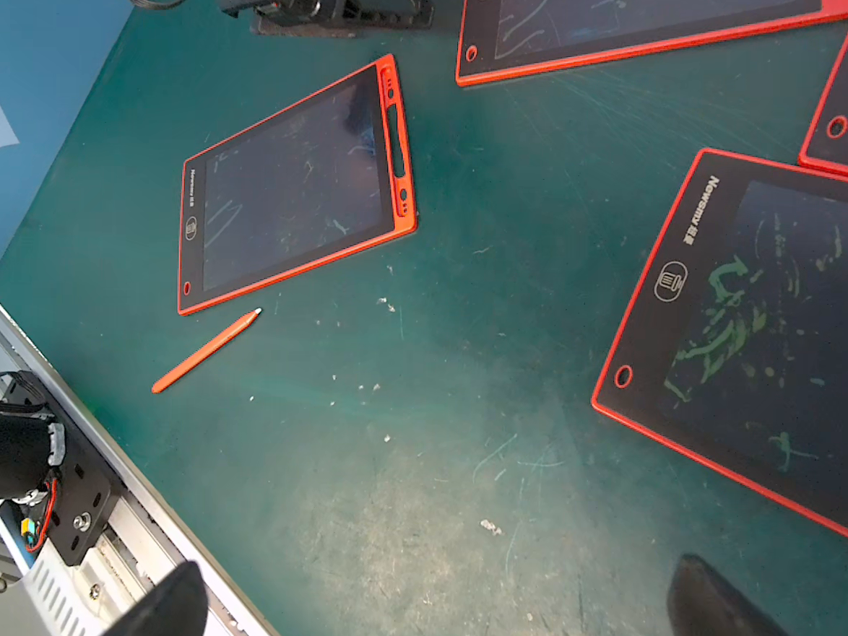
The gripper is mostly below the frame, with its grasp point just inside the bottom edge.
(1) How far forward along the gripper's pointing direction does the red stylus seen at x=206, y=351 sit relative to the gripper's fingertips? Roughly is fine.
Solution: Approximately 27 cm
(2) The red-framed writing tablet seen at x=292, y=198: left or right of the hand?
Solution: Left
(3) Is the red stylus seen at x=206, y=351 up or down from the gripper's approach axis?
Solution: Down
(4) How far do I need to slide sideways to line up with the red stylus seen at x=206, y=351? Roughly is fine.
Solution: Left by 18 cm
